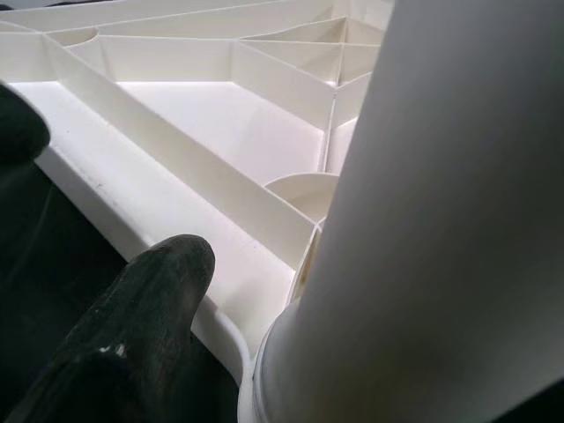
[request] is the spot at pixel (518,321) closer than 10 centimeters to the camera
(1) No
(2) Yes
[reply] 2
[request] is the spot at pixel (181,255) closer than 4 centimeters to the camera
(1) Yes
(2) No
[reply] 2
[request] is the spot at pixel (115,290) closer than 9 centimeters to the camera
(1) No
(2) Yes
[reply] 2
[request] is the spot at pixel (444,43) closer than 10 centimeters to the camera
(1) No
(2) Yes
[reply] 2
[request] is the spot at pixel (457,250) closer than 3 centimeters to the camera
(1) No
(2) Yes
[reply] 1
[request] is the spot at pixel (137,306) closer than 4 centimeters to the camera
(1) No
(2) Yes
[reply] 1
